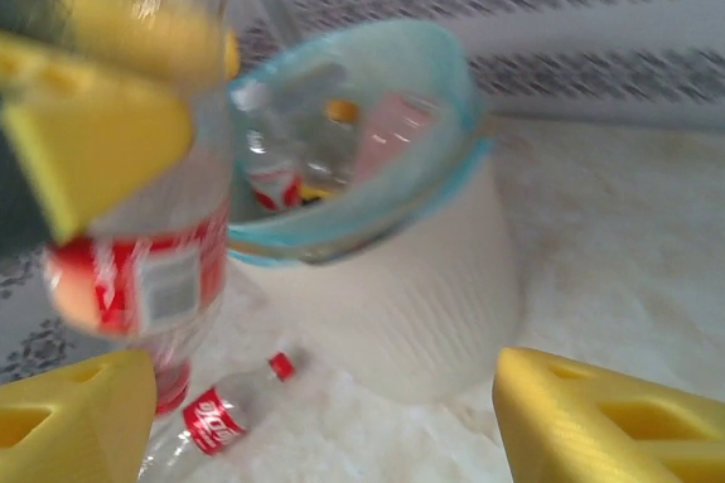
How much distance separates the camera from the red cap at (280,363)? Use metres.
Approximately 0.561 m.

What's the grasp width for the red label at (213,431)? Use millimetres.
Approximately 45 mm.

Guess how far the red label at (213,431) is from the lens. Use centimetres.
Approximately 52.8 cm.

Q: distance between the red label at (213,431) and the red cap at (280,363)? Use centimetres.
Approximately 9.8 cm.

